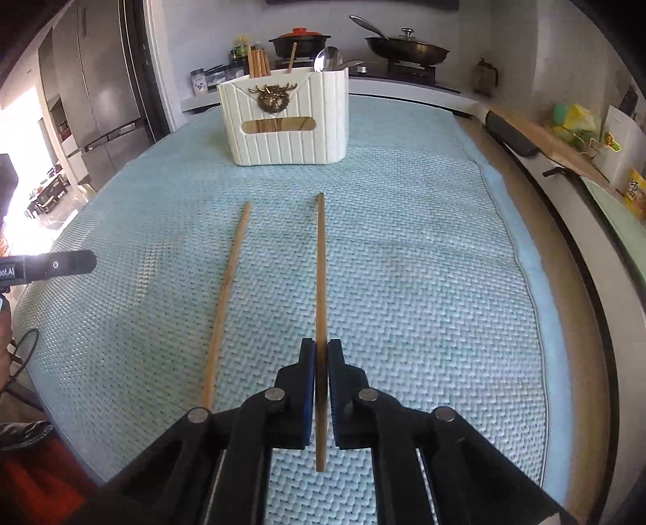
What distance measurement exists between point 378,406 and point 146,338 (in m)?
0.18

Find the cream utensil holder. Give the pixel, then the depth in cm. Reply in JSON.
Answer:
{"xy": [286, 120], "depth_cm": 25.2}

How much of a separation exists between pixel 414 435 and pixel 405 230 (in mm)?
188

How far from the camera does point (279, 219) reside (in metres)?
0.23

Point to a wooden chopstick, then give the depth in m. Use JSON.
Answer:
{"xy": [320, 266], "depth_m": 0.168}

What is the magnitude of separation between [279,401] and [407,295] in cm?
12.9

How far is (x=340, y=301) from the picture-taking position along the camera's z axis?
17.3 cm

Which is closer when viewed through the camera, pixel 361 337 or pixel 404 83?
pixel 361 337

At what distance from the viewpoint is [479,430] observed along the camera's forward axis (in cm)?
10.7

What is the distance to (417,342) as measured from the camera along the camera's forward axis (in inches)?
5.89

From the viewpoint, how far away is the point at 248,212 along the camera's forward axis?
24.2 cm

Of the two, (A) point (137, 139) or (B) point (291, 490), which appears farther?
(A) point (137, 139)

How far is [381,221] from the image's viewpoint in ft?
0.74

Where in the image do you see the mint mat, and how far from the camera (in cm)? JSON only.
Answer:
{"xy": [424, 282], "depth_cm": 17.8}

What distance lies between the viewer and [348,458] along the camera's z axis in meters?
0.11

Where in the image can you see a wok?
(405, 48)

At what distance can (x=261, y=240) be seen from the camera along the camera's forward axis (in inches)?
8.49

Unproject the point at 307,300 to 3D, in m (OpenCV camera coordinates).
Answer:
(-0.008, 0.015, 0.175)

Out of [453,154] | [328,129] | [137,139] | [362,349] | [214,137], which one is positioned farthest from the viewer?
[137,139]

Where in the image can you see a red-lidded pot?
(300, 40)

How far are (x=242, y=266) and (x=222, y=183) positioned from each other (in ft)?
0.51

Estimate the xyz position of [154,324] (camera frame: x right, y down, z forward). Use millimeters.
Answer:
(-132, 37, 164)

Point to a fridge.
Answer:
[101, 101]
